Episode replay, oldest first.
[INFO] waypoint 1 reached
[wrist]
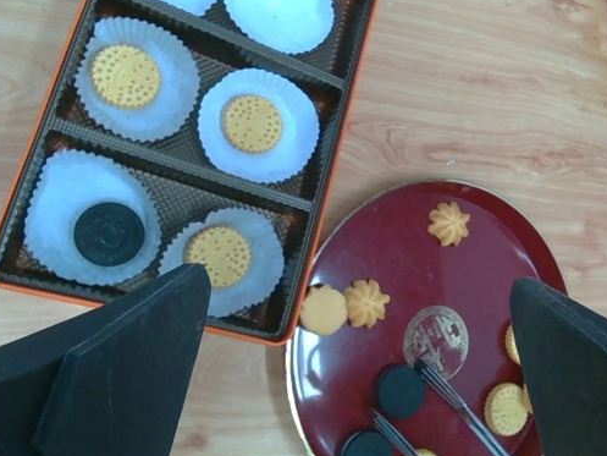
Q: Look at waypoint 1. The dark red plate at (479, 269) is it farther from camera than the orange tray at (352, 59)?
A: yes
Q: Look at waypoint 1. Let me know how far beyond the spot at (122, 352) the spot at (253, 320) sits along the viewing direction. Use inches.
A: 12.4 in
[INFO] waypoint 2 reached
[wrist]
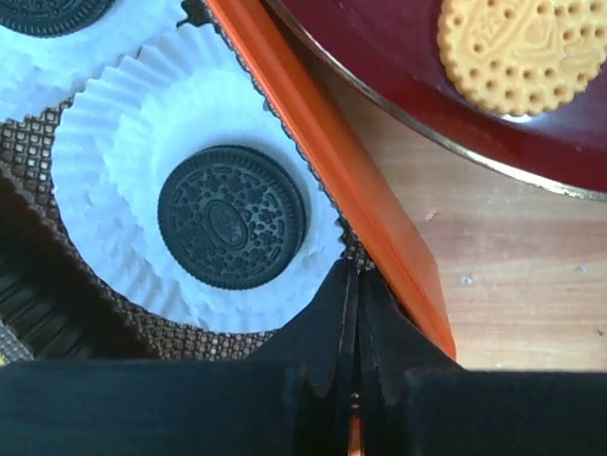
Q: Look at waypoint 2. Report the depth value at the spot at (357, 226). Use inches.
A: 4.6 in
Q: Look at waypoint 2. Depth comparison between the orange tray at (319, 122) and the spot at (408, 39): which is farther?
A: the spot at (408, 39)
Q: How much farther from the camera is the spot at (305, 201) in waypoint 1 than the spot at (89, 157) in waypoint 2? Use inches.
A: 9.3 in
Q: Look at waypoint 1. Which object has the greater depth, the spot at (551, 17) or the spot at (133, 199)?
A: the spot at (551, 17)
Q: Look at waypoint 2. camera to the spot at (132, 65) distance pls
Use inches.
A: 6.2 in
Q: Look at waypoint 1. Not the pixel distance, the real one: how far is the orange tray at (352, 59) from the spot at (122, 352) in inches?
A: 14.5 in
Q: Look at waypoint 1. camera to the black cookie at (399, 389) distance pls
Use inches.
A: 18.0 in
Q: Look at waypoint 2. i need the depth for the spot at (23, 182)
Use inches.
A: 7.0 in
